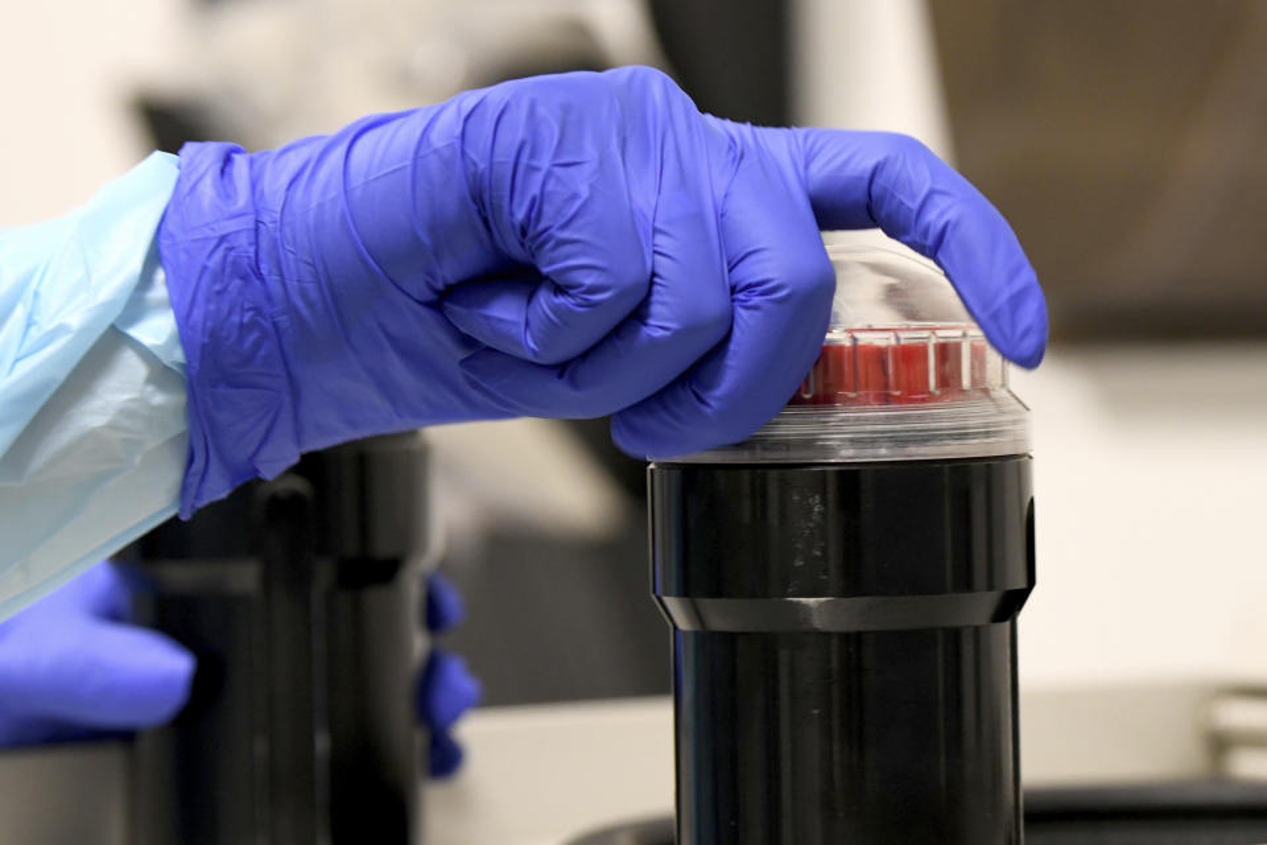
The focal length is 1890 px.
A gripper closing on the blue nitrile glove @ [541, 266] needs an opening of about 0.08 m.
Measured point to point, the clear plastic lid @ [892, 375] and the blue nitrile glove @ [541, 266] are 0.09 m apart.
